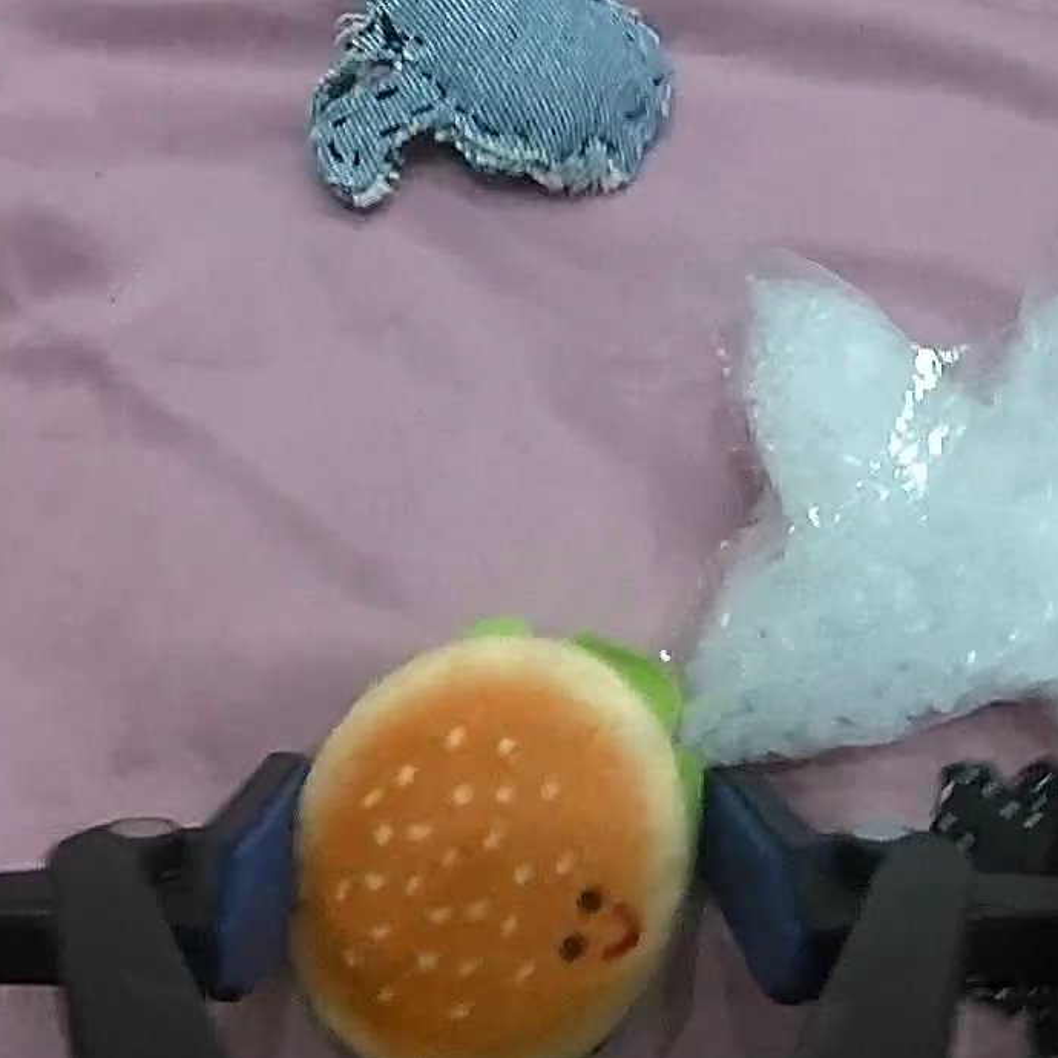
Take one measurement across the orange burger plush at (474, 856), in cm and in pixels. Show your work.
True span: about 4.4 cm
Endpoints: (298, 842), (689, 873)
Span in pixels = sqrt((689 - 298)^2 + (873 - 842)^2) = 392 px
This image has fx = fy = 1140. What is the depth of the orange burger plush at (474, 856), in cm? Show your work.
Depth = focal length * true span / span in pixels = 1140 * 4.4 / 392 = 12.8 cm
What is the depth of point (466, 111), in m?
0.178
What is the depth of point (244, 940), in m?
0.102
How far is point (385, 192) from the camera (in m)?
0.180
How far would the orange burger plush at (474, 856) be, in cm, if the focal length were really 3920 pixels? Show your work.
Depth = focal length * true span / span in pixels = 3920 * 4.4 / 392 = 44.0 cm
